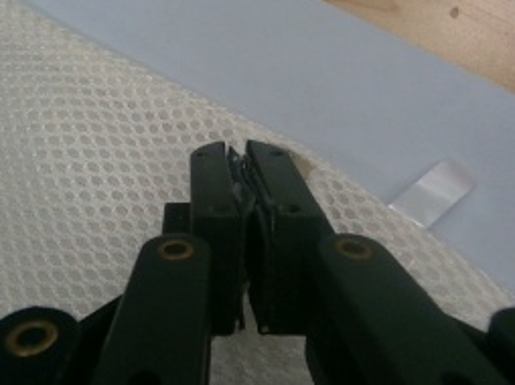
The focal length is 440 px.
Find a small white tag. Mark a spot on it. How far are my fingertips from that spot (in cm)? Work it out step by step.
Where the fingertips would meet: pixel (232, 187), depth ≈ 11.2 cm
Small white tag: pixel (434, 189), depth ≈ 12.3 cm
Forward = object depth - fingertip depth = 12.3 - 11.2 = 1.1 cm
Right of the fingertips ≈ 5.8 cm
Down from the fingertips ≈ 0.1 cm
Total distance = √(forward² + right² + down²) = √(1.1² + 5.8² + 0.1²) = 5.9 cm
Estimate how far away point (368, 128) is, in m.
0.132
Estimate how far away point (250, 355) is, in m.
0.091
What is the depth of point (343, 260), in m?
0.068
